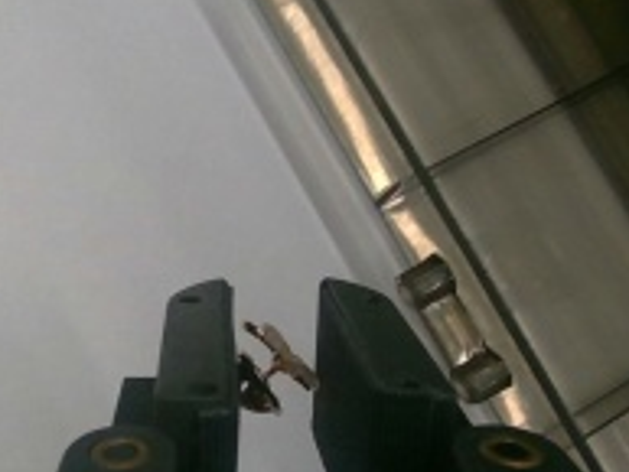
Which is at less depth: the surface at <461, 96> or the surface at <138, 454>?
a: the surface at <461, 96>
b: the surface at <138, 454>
b
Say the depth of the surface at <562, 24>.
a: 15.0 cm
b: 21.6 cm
b
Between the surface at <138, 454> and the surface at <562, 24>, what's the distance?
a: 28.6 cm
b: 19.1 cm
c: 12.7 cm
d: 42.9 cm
b
